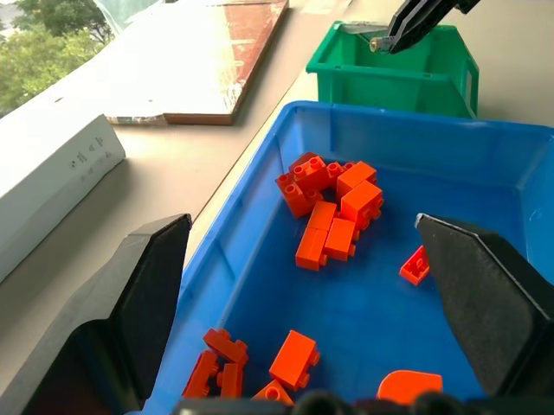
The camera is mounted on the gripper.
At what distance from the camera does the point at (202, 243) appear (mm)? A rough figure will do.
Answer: 211
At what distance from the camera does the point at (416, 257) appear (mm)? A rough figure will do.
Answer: 242
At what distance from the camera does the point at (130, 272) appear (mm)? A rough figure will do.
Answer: 66
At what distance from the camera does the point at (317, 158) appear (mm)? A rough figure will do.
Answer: 288
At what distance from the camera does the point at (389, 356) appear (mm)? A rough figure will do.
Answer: 208
